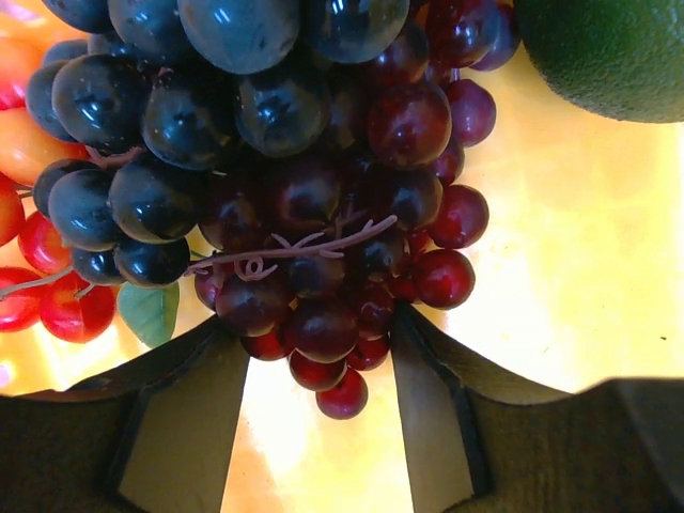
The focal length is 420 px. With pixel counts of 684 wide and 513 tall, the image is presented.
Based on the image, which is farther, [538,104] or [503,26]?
[538,104]

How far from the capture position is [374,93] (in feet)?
0.300

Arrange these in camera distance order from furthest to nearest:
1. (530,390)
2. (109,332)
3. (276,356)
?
1. (109,332)
2. (276,356)
3. (530,390)

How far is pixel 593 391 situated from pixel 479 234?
0.282ft

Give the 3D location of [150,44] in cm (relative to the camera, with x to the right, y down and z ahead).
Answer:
(-3.2, -3.5, 6.9)

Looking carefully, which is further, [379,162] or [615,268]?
[615,268]

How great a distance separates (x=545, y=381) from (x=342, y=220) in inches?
4.09

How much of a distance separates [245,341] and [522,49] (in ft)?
0.398

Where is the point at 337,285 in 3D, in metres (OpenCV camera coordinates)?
(0.000, 0.008, 0.105)

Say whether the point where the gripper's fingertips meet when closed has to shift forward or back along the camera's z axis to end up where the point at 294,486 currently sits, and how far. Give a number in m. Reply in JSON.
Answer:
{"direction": "forward", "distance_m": 0.023}

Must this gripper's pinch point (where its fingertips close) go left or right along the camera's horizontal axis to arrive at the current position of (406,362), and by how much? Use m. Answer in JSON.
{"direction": "right", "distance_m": 0.024}

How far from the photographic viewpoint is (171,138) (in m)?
0.077

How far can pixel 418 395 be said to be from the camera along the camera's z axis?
94mm

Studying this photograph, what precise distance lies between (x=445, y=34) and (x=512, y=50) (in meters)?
0.025

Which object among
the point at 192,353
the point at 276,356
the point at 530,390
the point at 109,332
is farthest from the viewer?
the point at 109,332

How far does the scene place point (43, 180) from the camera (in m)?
0.101

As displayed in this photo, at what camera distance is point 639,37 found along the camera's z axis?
7.4 cm

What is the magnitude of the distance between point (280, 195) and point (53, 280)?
0.102 meters

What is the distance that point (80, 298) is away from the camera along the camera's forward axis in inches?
5.66

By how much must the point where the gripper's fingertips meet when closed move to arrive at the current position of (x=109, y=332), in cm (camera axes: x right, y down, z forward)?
(-8.5, 1.2, 1.4)

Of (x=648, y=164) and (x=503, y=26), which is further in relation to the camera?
(x=648, y=164)

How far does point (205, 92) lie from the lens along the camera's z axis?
77 millimetres

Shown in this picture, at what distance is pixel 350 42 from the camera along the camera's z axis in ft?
0.227

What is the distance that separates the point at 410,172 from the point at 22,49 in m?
0.124

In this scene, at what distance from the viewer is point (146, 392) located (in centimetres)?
6.7

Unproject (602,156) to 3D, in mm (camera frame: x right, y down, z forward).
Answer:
(83, -31, 130)

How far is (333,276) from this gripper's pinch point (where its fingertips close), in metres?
0.049
